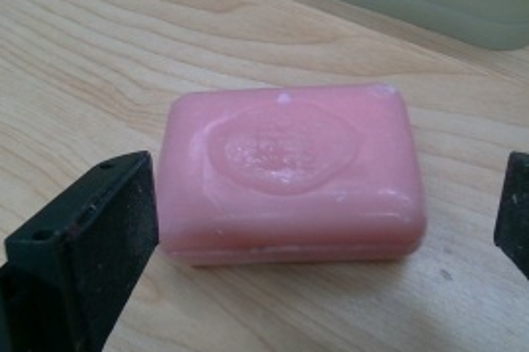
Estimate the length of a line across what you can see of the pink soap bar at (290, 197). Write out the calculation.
Physical size ≈ 5.3 cm
Opposite edges: (286, 88), (293, 260)
Apparent size = √((293 - 286)² + (260 - 88)²) = 172 px
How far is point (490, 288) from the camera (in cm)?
12.7
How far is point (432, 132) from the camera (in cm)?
15.8
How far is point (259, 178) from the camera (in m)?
0.119
